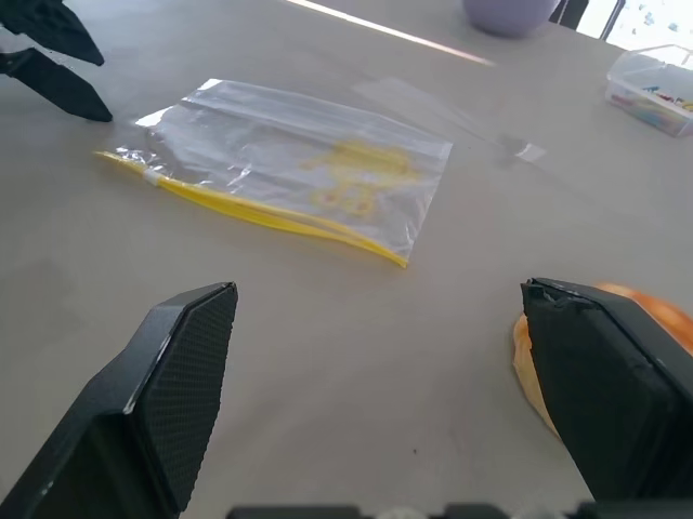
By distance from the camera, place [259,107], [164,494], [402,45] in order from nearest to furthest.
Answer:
[164,494] < [259,107] < [402,45]

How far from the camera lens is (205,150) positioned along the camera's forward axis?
29.8 centimetres

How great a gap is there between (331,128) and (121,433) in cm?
31.3

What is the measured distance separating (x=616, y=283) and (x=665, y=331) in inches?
8.74

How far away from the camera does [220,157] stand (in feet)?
0.969

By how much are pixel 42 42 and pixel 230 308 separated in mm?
329

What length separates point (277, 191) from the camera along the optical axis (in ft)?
0.912

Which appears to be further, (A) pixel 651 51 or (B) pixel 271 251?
(A) pixel 651 51

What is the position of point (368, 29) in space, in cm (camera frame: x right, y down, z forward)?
(3.5, -28.7, 52.2)

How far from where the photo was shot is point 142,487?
0.063 metres

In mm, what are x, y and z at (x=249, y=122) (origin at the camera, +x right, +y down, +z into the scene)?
(-71, -108, 330)

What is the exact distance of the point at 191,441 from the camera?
0.073m

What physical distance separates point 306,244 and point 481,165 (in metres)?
0.168

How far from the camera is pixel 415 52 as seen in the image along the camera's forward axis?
1.606 ft

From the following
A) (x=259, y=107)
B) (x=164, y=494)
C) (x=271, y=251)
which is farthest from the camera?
(x=259, y=107)

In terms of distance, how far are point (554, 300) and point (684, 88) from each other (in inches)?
20.43

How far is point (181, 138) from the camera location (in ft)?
1.001

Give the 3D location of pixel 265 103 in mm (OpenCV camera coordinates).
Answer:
(-63, -132, 355)

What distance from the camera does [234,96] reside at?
1.165 feet

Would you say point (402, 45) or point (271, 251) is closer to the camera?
point (271, 251)

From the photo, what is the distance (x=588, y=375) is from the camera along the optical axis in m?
0.073

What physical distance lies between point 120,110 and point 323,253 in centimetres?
20.8

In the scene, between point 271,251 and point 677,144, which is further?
point 677,144
